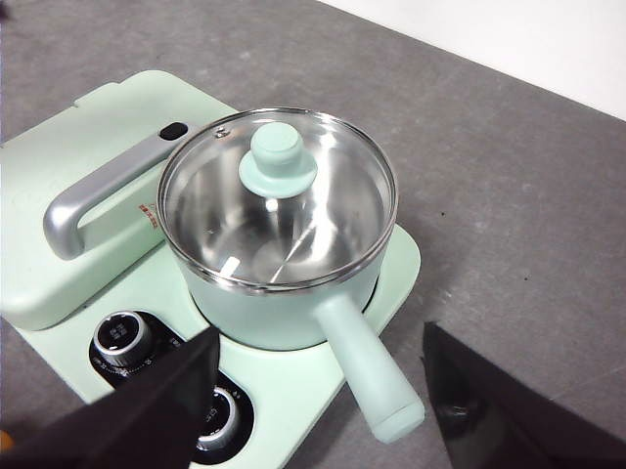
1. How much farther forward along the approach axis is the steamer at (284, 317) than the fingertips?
Around 13.0 centimetres.
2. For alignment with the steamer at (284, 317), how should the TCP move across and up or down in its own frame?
Left: 2.3 centimetres and down: 7.4 centimetres.
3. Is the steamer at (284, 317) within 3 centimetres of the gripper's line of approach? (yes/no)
No.
